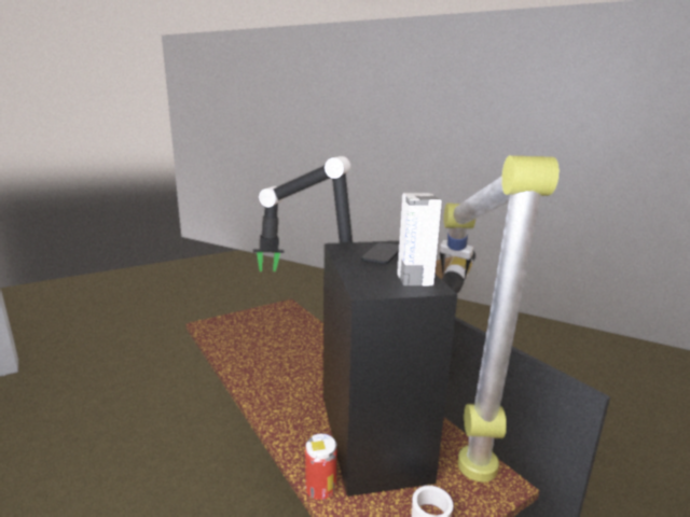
> Less than 2000 millimetres from the camera: is that where the phone @ (x=382, y=253) is?
yes
> Work out how far the box @ (x=418, y=238) is from the camera's viewpoint. Report lengths in millimetres. A rough figure will do.
996
> Estimate the camera's range to point (x=281, y=362). Report lengths in millimetres. A rough figure will do.
1693
> What's the distance from my viewpoint to the jar @ (x=320, y=466) (millimetres)? A rough figure will do.
1071
> Distance of point (x=317, y=464) from the lens (millimetres)? A rough figure will do.
1070
